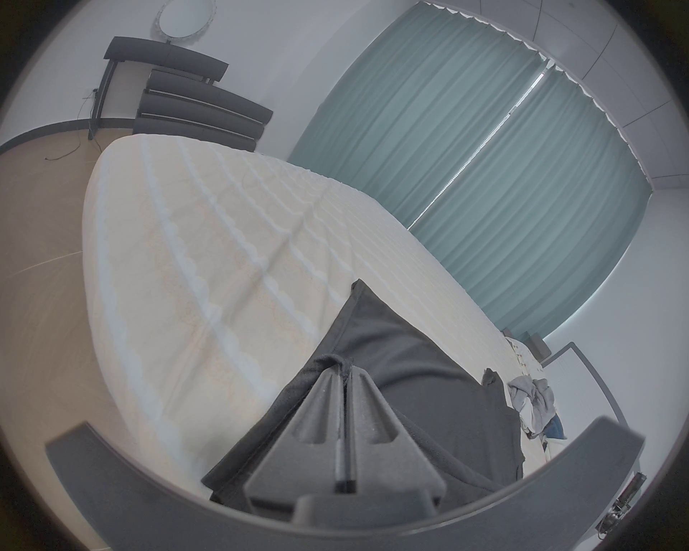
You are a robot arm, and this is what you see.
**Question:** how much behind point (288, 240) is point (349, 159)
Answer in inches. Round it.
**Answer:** about 56 inches

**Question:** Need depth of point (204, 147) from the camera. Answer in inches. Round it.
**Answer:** about 11 inches

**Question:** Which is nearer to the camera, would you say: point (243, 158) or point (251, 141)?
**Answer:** point (243, 158)

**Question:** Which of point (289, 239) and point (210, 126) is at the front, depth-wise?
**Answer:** point (289, 239)

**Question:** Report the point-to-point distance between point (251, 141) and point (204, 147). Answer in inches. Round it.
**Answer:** about 69 inches

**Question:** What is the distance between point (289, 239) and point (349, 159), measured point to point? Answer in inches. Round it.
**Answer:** about 71 inches

